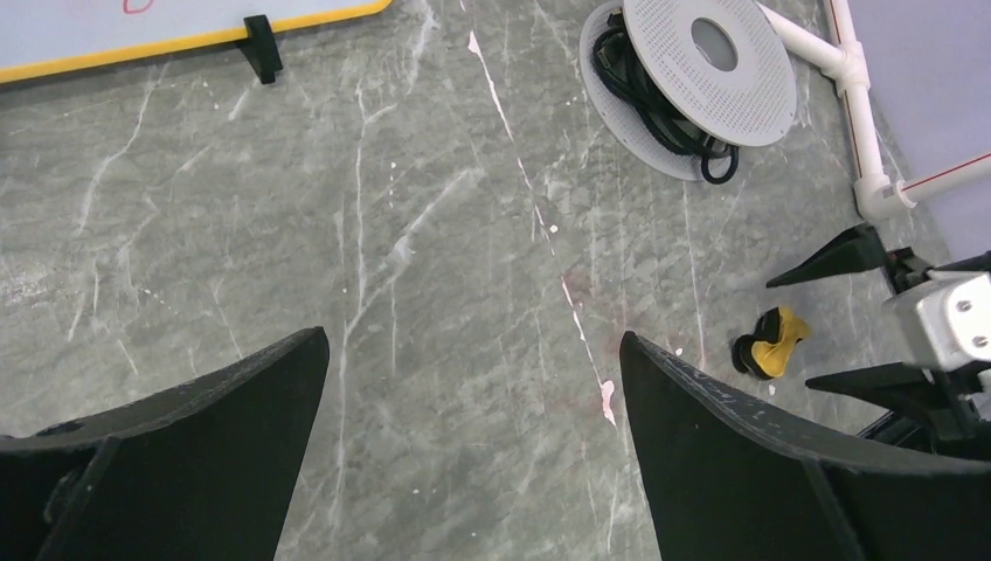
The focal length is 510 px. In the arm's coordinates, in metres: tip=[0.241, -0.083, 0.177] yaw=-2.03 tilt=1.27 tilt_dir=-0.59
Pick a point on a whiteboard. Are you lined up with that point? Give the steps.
Whiteboard: pixel (63, 35)
Spot straight below the gripper: (365, 404)
Error right in the picture ≈ -0.176 m
Error up in the picture ≈ 0.166 m
Picture right, in the arm's axes = (cos(yaw), sin(yaw)) = (cos(-2.03), sin(-2.03)) = (-0.443, -0.896)
Picture up, in the arm's axes = (-sin(yaw), cos(yaw)) = (0.896, -0.443)
Move = error right × picture right + error up × picture up = -0.176 × (-0.443, -0.896) + 0.166 × (0.896, -0.443) = (0.227, 0.084) m
New position = tip + move = (0.241, -0.083) + (0.227, 0.084) = (0.468, 0.001) m
Distance to move = √(0.227² + 0.084²) = 0.242 m
Lined up (within 0.02 m)? 0.242 ≥ 0.02, so no
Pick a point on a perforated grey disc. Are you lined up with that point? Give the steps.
Perforated grey disc: pixel (737, 102)
Spot straight below the gripper: (365, 404)
Error right in the picture ≈ 0.270 m
Error up in the picture ≈ 0.259 m
Picture right, in the arm's axes = (cos(yaw), sin(yaw)) = (cos(-2.03), sin(-2.03)) = (-0.443, -0.896)
Picture up, in the arm's axes = (-sin(yaw), cos(yaw)) = (0.896, -0.443)
Move = error right × picture right + error up × picture up = 0.270 × (-0.443, -0.896) + 0.259 × (0.896, -0.443) = (0.112, -0.357) m
New position = tip + move = (0.241, -0.083) + (0.112, -0.357) = (0.353, -0.440) m
Distance to move = √(0.112² + (-0.357)²) = 0.374 m
Lined up (within 0.02 m)? 0.374 ≥ 0.02, so no
